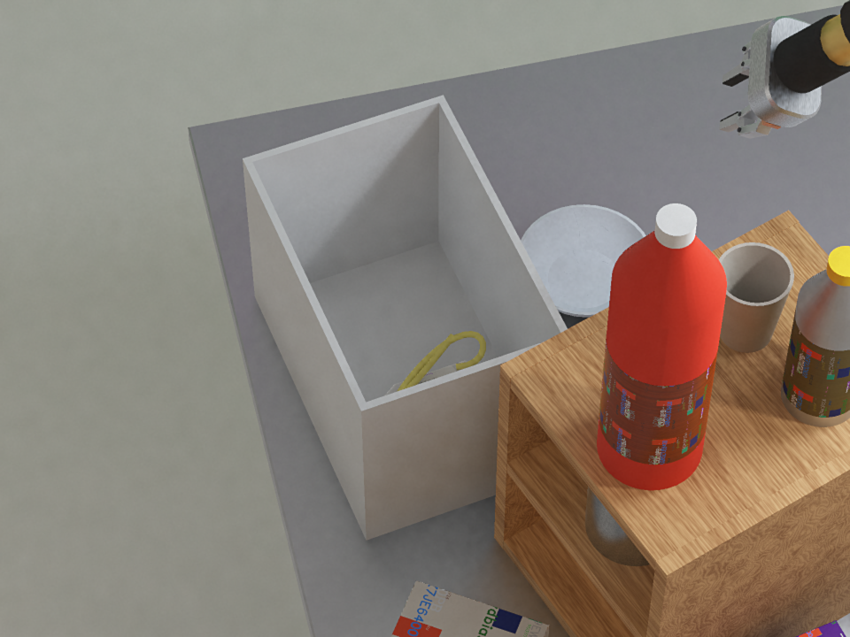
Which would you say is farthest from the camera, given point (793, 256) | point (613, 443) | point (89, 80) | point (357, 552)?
point (89, 80)

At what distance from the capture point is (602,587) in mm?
2406

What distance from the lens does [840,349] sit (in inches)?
88.24

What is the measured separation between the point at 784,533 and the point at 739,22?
159.6 cm

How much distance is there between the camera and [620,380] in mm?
2196

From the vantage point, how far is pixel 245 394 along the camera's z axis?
11.378 ft

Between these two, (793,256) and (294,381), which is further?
(294,381)

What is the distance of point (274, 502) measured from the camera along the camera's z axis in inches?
132.99

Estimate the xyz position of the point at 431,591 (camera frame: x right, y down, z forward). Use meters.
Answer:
(0.006, 0.248, 2.549)

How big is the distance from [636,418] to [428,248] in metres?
0.616

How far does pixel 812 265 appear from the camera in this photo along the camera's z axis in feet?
7.977

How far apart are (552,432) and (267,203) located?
1.267ft

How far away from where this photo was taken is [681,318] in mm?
2107

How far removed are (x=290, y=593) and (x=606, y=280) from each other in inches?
28.74

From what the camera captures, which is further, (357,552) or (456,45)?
(456,45)

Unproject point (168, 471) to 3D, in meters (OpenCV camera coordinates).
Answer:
(-0.311, 0.186, 3.403)

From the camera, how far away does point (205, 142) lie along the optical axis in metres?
2.876
